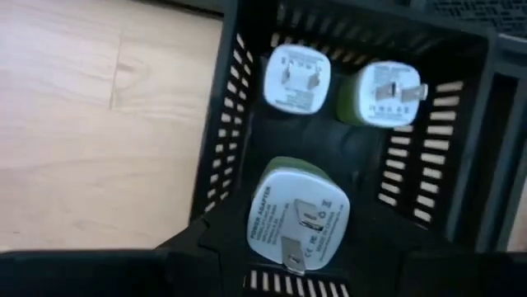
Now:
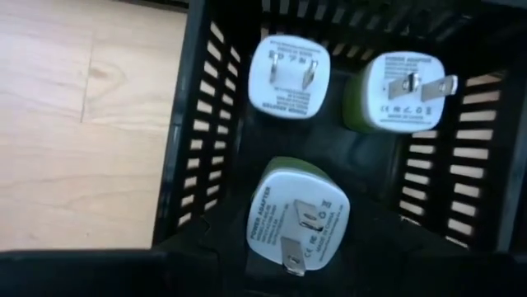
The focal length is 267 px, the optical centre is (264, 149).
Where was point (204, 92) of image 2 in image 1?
[229, 90]
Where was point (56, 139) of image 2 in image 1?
[87, 125]
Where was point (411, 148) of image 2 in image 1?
[391, 140]
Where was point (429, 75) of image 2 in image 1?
[408, 82]
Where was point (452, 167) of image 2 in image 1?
[422, 155]
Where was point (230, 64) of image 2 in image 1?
[245, 65]
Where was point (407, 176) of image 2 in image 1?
[387, 162]
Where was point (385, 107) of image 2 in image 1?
[373, 107]
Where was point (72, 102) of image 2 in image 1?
[102, 92]
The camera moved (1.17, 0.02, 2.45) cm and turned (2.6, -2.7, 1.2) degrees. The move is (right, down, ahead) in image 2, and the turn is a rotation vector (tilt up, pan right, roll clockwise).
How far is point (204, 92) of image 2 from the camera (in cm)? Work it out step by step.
Match in image 1: (229, 90)
Lens distortion: small
With the camera's turn undone = (229, 90) rotated by (-2.6, 2.7, -1.2) degrees = (241, 103)
Parallax in x = 241 - 204 = 37 px
Pixels from centre = 241 - 264 = -23 px
Depth = (focal length × move right - pixels from centre × move ahead) / parallax = (267 × 1.17 - (-23) × 2.45) / 37 = (312.39 - (-56.35)) / 37 = 368.74 / 37 = 10.0 cm
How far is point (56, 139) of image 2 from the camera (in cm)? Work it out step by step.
Match in image 1: (87, 125)
Lens distortion: small
With the camera's turn undone = (87, 125) rotated by (-2.6, 2.7, -1.2) degrees = (105, 141)
Parallax in x = 105 - 56 = 49 px
Pixels from centre = 105 - 264 = -159 px
Depth = (focal length × move right - pixels from centre × move ahead) / parallax = (267 × 1.17 - (-159) × 2.45) / 49 = (312.39 - (-389.55)) / 49 = 701.94 / 49 = 14.3 cm
